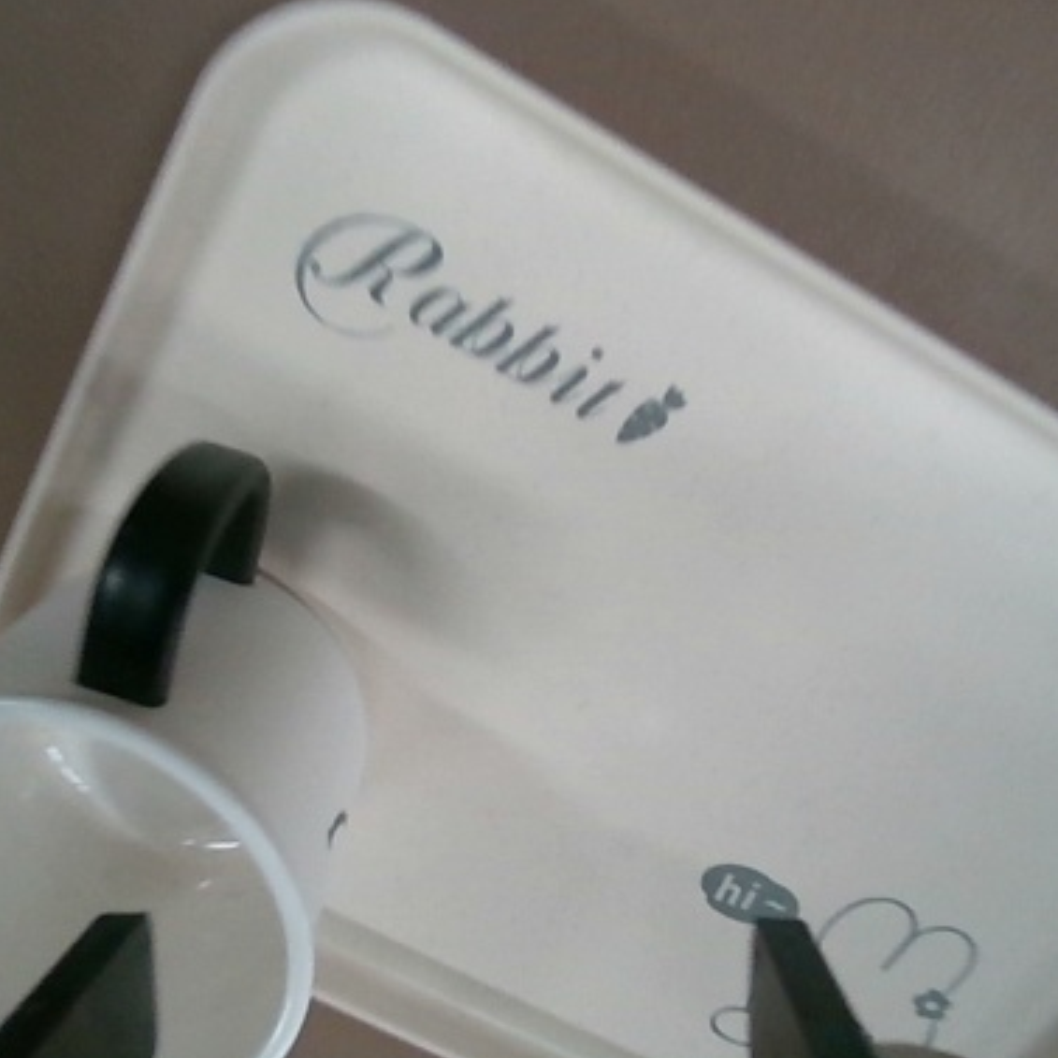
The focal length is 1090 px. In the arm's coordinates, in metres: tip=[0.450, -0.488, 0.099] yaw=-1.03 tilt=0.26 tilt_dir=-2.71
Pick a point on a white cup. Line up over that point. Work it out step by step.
White cup: pixel (65, 871)
Where the gripper would land: (488, 684)
Offset right in the picture: about -0.101 m
Offset up in the picture: about -0.038 m
Picture right, in the arm's axes = (cos(yaw), sin(yaw)) = (cos(-1.03), sin(-1.03)) = (0.515, -0.857)
Picture up, in the arm's axes = (-sin(yaw), cos(yaw)) = (0.857, 0.515)
Move = offset right * picture right + offset up * picture up = -0.101 * (0.515, -0.857) + (-0.038) * (0.857, 0.515) = (-0.085, 0.067) m
Goal = tip + move = (0.450, -0.488) + (-0.085, 0.067) = (0.365, -0.421) m
Distance to move = sqrt((-0.085)^2 + 0.067^2) = 0.108 m
Lined up before moving (within 0.02 m)? 0.108 >= 0.02, so no
